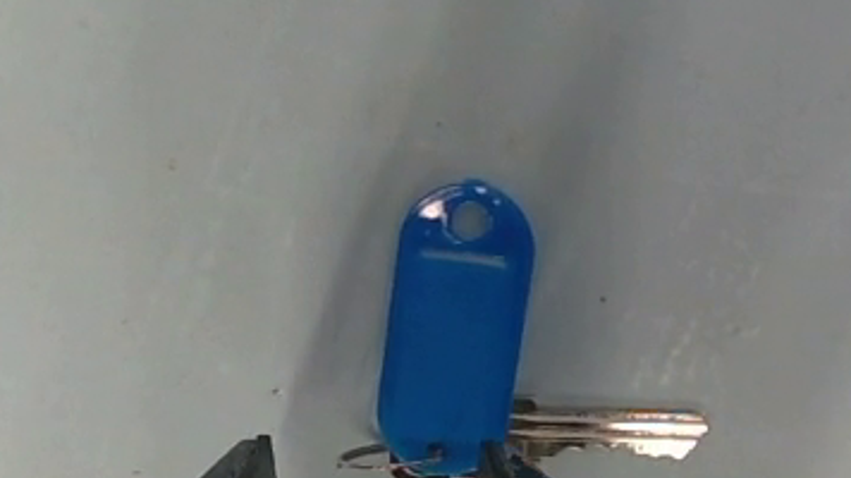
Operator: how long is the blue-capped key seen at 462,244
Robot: 0.050 m
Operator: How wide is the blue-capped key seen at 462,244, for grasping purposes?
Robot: 0.022 m
